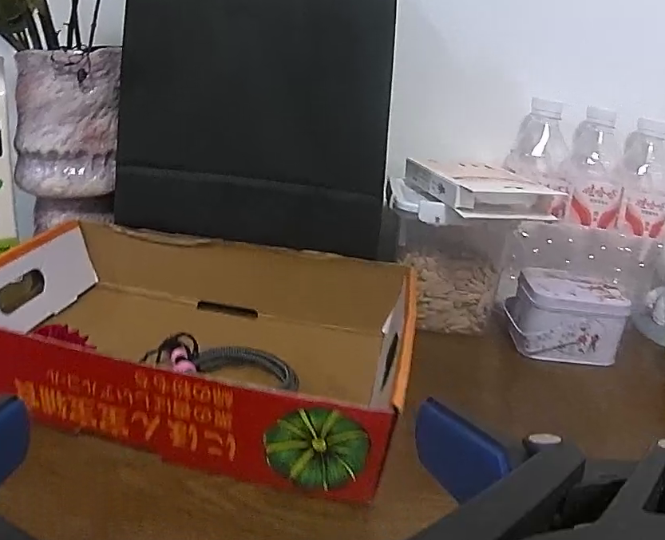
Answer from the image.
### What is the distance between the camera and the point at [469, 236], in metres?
Approximately 0.52 metres.

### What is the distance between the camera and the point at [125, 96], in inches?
Looks like 20 inches.

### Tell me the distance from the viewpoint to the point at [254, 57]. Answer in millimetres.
Roughly 487 millimetres.

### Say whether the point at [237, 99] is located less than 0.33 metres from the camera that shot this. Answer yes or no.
No.

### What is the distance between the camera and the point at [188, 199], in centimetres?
Estimated at 53 centimetres.

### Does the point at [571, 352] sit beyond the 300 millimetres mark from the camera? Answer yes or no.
Yes.

